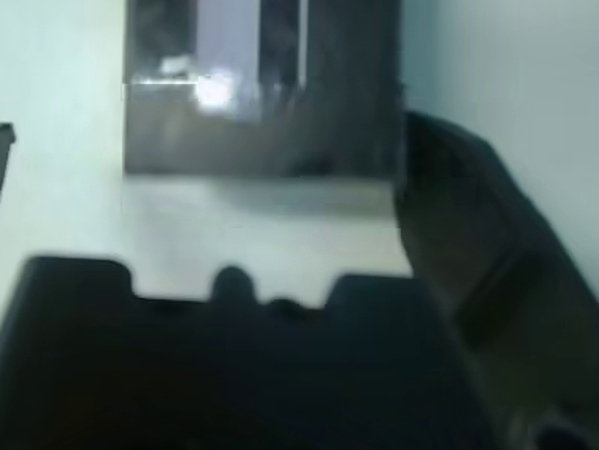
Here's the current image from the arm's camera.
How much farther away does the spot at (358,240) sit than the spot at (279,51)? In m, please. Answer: The spot at (358,240) sits 0.024 m further back.
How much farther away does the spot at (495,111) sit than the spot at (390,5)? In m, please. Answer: The spot at (495,111) sits 0.020 m further back.
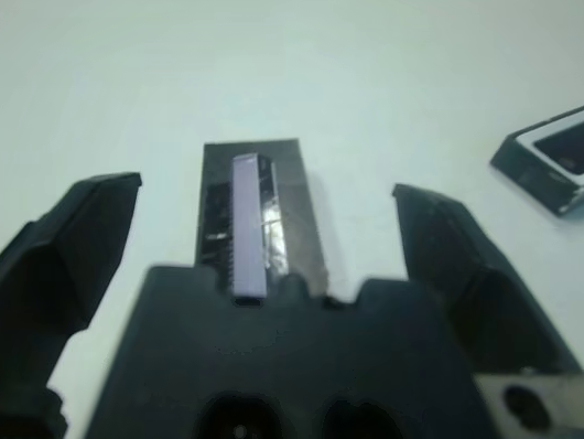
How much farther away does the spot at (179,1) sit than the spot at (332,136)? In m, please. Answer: The spot at (179,1) sits 0.132 m further back.
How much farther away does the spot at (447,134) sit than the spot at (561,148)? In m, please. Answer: The spot at (447,134) sits 0.043 m further back.
